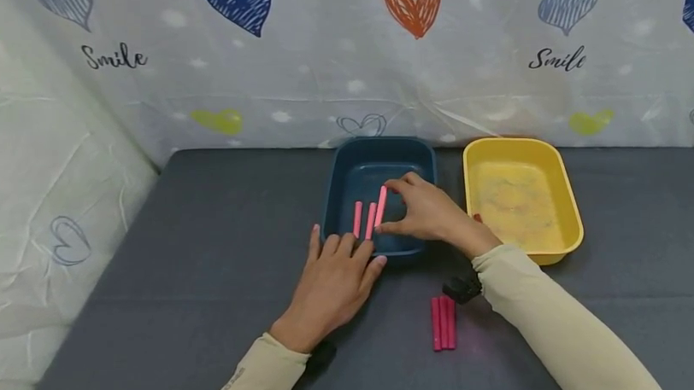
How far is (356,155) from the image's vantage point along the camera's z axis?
755 millimetres

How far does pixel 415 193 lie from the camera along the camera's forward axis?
54.8cm

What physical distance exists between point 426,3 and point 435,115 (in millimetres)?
204

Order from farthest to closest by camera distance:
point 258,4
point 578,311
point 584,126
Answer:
1. point 584,126
2. point 258,4
3. point 578,311

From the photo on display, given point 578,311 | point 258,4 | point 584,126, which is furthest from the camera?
point 584,126

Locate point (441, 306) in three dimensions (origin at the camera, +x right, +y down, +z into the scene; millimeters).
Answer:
(127, 165, 567)

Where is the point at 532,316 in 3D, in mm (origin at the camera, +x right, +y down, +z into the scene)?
(200, 149, 444)

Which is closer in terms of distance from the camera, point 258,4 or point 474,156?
point 258,4

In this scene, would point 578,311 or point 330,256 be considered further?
point 330,256

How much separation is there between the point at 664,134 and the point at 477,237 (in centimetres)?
50.3

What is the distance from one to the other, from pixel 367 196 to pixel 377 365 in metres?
0.273

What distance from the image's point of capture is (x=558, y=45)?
527mm

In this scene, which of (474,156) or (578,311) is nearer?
(578,311)

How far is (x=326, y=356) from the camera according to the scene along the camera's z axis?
0.553 meters

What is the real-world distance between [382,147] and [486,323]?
1.220ft

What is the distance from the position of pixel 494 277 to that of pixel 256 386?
0.267 meters

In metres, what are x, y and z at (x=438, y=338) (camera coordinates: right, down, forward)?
(0.116, 0.202, 0.546)

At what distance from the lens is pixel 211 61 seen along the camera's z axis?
0.624 m

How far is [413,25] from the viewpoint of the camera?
1.690 ft

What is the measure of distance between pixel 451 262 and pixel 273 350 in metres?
0.270

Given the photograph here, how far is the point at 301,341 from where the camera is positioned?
48.5 cm

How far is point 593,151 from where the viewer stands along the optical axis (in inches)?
28.21

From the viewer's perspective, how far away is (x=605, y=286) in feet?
1.832
